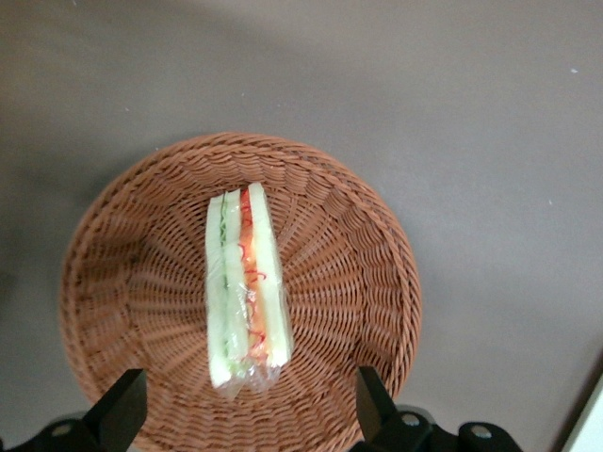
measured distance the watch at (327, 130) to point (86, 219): Watch not visible.
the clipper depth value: Not in view.
closer: point (19, 430) or point (215, 239): Point (215, 239).
camera range to the sandwich: 9.5 in.
lens-to-point (153, 165) distance: 10.7 in.
